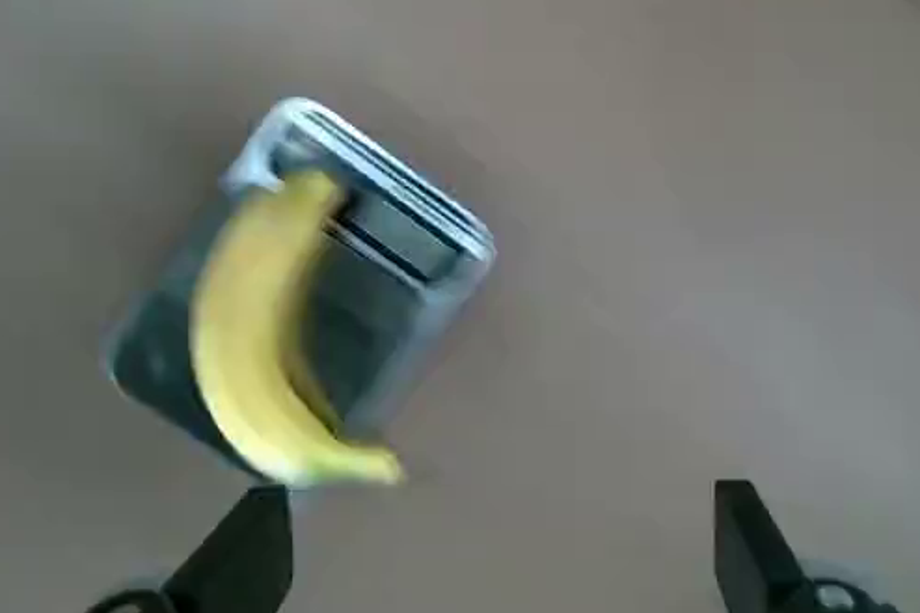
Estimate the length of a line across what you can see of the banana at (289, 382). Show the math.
Actual size ≈ 16.4 cm
Opposite edges: (250, 195), (311, 483)
Size in pixels = √((311 - 250)² + (483 - 195)²) = 294 px
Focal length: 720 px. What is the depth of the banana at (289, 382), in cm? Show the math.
Depth = focal length · actual size / size in pixels = 720 · 16.4 / 294 = 40.2 cm
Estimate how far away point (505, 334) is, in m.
0.447
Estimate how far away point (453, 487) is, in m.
0.443
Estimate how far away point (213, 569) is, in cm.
11.2
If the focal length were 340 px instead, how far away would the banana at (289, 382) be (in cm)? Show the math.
Depth = focal length · actual size / size in pixels = 340 · 16.4 / 294 = 19.0 cm
